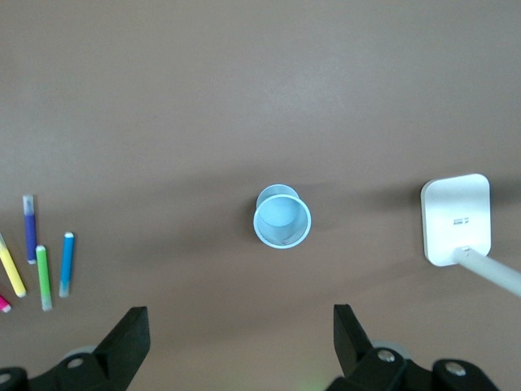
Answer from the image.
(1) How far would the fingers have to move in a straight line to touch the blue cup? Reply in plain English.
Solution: Approximately 41.8 centimetres.
